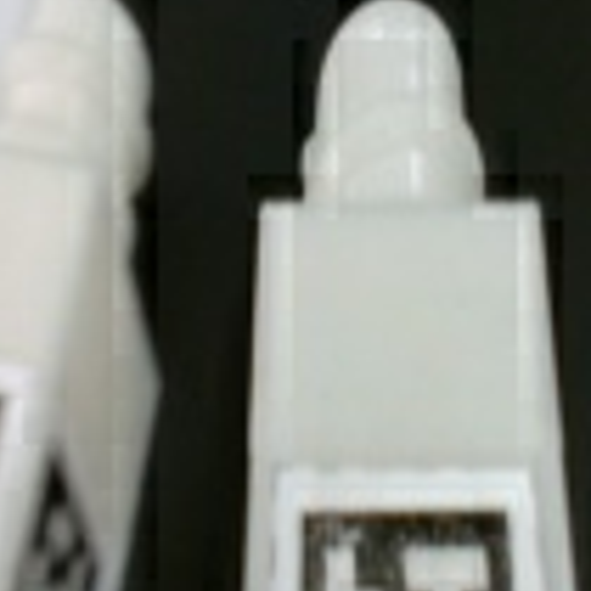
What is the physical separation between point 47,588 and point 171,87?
0.069 meters

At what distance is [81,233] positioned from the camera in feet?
0.378

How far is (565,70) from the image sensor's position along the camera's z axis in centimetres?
15.6

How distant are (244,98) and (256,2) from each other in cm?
1.4

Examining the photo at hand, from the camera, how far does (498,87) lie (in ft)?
0.512

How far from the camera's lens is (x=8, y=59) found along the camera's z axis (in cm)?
13.7

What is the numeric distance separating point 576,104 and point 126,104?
0.248ft

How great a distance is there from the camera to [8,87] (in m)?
0.134

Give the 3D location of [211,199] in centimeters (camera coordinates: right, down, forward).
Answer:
(-1.4, -0.9, 15.5)

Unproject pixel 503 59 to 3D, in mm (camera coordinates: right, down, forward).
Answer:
(37, -24, 158)

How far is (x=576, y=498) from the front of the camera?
12.7 centimetres

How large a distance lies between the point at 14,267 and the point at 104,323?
1.3cm

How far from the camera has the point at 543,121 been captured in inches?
6.00

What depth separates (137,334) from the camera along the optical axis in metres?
0.132

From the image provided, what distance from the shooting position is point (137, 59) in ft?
0.469

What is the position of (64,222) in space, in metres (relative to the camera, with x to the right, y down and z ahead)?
(-0.029, -0.005, 0.116)

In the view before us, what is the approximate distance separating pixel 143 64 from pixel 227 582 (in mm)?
49

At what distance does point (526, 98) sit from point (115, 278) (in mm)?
74
